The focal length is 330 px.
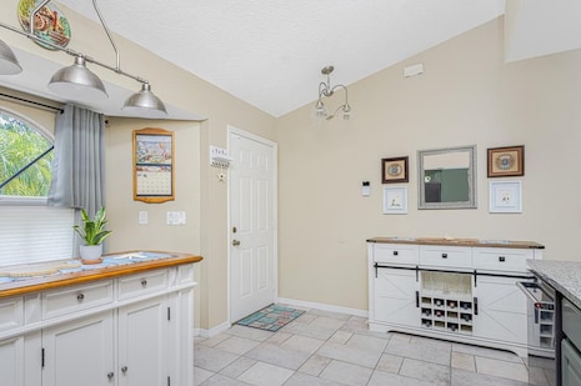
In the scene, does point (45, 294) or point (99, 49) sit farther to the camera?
point (99, 49)

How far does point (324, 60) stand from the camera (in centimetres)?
369

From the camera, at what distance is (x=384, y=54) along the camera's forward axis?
386cm

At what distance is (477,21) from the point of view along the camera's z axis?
369 centimetres

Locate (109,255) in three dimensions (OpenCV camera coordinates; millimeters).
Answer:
(-1317, 456, 2256)

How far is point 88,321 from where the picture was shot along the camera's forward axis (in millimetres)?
1495

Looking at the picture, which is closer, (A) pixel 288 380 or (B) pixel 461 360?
(A) pixel 288 380

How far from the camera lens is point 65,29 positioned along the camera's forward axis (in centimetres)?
212

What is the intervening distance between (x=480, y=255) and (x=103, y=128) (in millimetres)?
3791

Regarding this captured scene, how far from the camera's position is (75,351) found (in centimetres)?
143

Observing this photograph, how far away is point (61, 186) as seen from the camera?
8.87 ft

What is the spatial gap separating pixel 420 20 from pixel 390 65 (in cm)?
71

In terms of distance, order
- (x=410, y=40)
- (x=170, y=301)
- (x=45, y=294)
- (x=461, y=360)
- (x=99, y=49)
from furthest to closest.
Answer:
(x=410, y=40) > (x=461, y=360) > (x=99, y=49) > (x=170, y=301) > (x=45, y=294)

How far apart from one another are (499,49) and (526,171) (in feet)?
4.12

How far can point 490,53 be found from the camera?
3.71m

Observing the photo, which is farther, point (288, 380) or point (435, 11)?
point (435, 11)

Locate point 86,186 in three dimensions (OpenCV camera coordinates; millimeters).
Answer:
(-1884, -53, 2893)

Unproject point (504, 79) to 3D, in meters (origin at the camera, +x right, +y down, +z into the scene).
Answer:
(2.10, -1.11, 3.64)

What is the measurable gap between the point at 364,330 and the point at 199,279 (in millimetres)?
1864

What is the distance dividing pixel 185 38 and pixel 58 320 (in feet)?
7.70

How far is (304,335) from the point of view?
11.2 ft

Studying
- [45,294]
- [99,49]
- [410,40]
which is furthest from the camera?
[410,40]

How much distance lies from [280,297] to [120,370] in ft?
10.1
